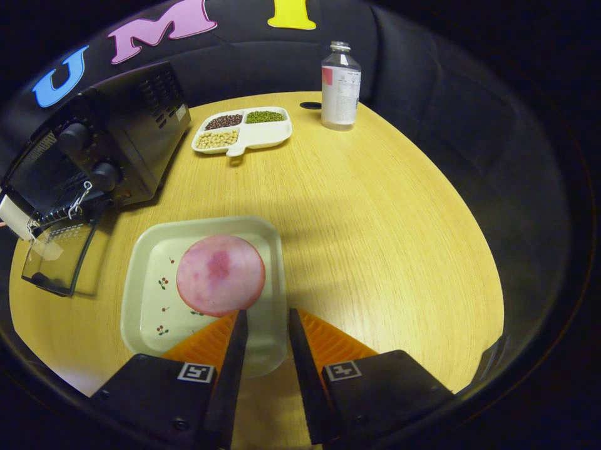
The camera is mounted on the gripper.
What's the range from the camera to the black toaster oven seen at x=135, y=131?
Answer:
14.5 centimetres
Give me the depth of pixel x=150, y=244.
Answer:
17.2 centimetres
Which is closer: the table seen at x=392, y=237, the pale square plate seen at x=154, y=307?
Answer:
the pale square plate
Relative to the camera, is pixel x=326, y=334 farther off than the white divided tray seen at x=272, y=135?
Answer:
no
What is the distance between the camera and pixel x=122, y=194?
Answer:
17.1 centimetres
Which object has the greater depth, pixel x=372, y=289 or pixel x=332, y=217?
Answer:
pixel x=332, y=217
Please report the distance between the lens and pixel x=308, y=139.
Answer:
28.6 centimetres
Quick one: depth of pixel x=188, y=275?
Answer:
15.7 centimetres
